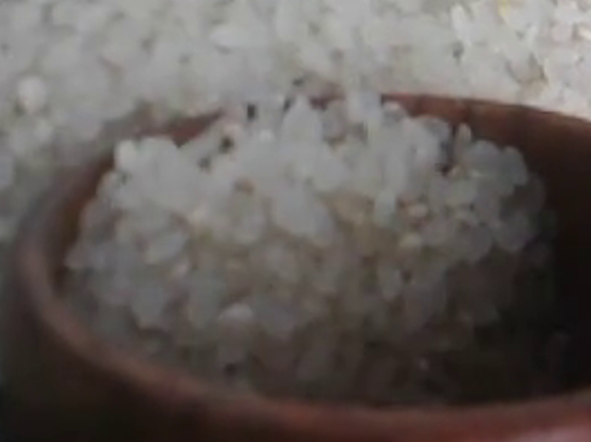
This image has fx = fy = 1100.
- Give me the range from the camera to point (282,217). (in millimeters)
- roughly 116 mm
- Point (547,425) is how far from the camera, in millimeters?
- roughly 70 mm
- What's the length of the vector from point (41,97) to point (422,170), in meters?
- roughly 0.05 m
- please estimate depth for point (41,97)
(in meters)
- roughly 0.13 m
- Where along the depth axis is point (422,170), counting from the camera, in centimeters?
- roughly 12 cm
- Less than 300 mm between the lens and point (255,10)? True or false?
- true
